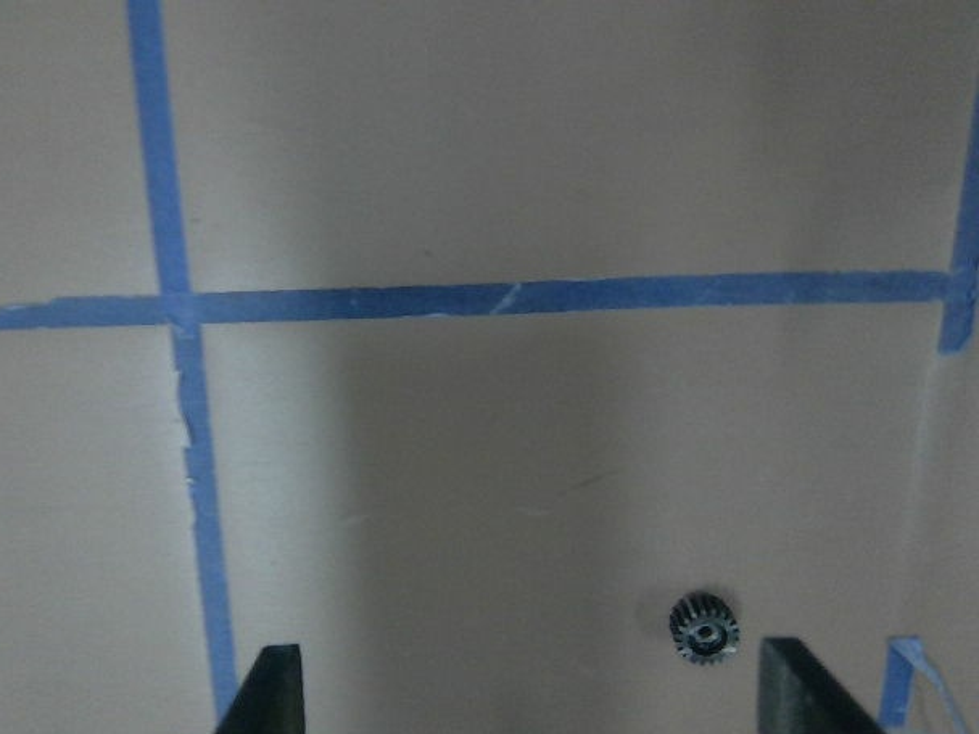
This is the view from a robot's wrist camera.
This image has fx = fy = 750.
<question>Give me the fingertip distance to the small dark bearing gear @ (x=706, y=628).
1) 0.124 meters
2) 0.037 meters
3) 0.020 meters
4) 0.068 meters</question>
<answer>1</answer>
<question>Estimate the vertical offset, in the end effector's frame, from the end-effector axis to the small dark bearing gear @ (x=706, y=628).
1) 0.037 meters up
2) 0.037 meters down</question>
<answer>2</answer>
